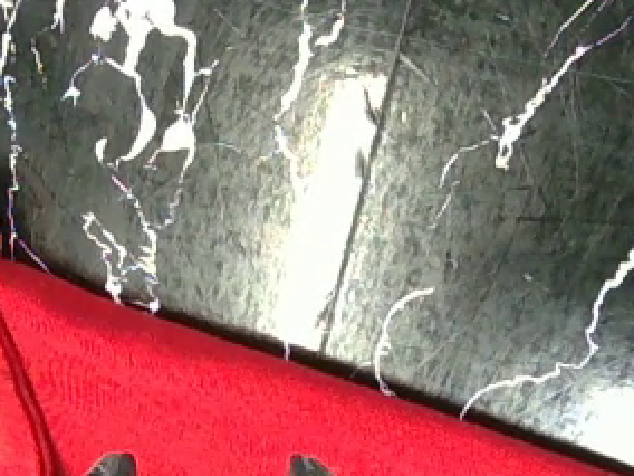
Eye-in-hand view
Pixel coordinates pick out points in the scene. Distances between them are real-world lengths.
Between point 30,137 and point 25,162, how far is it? Looks like 0.7 centimetres.
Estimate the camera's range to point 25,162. 24.0 centimetres.
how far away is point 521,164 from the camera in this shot 18.8 centimetres.
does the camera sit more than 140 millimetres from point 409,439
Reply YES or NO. YES
